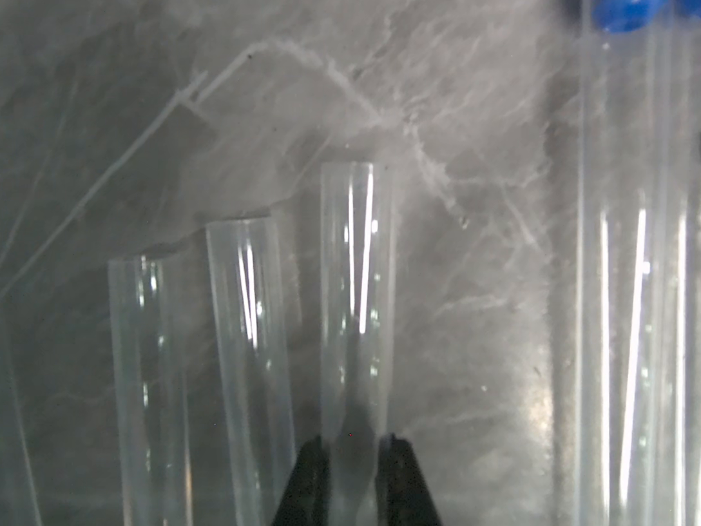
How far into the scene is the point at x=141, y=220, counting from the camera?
The depth is 110 mm.
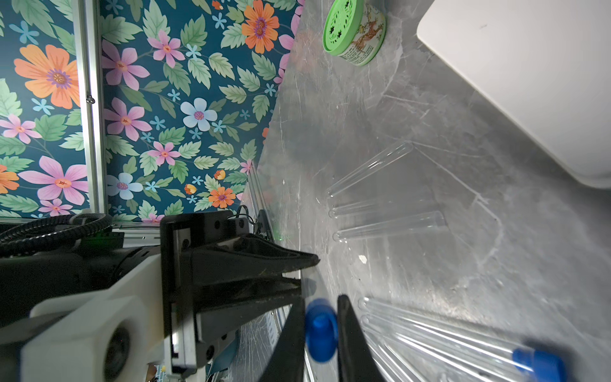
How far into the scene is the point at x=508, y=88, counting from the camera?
The depth is 110 mm.
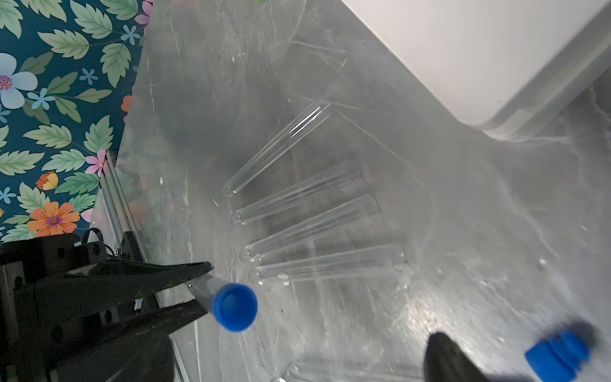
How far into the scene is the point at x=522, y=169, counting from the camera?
The depth is 170 mm.
